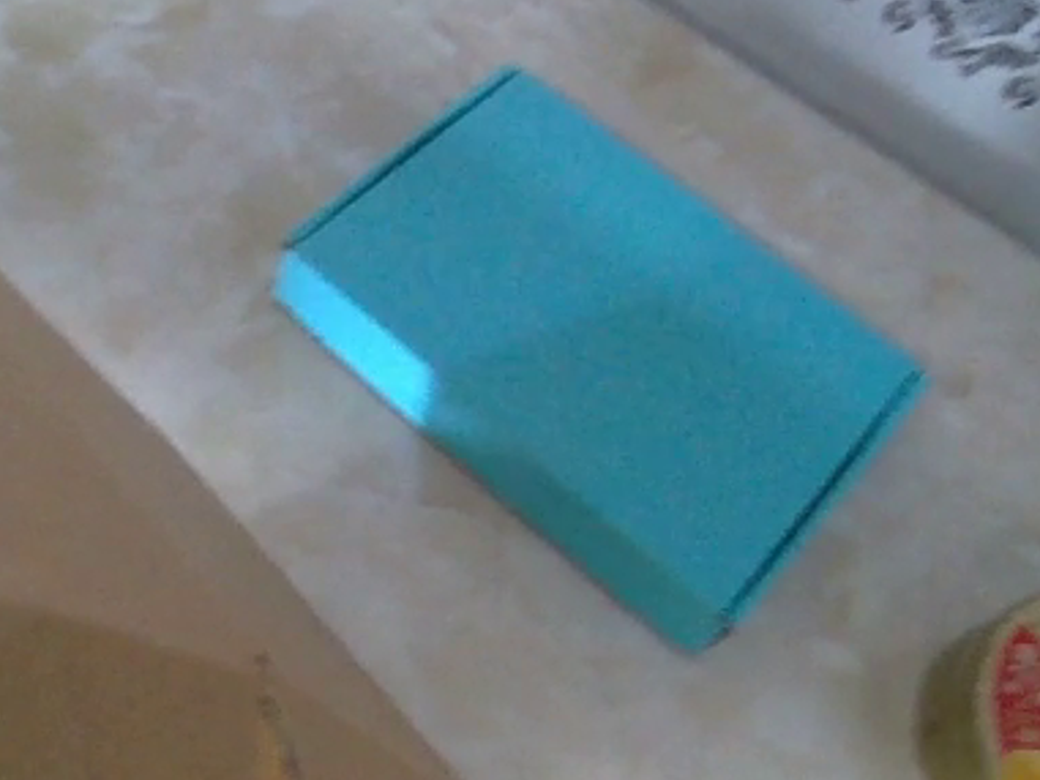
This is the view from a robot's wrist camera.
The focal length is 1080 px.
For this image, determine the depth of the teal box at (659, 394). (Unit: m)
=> ~0.365 m.
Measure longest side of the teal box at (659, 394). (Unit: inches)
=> ~7.8 in.
